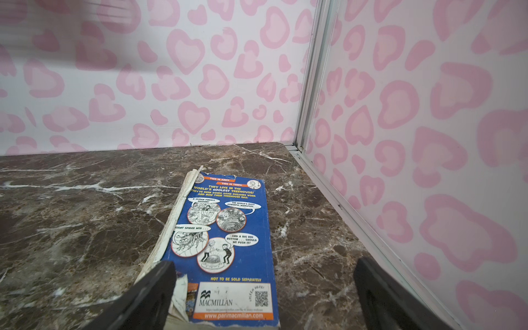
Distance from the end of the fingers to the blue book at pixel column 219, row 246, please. Looks like 12.3 cm.
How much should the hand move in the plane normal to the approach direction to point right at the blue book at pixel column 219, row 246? Move the gripper 4.8 cm to the left and 7.8 cm down.
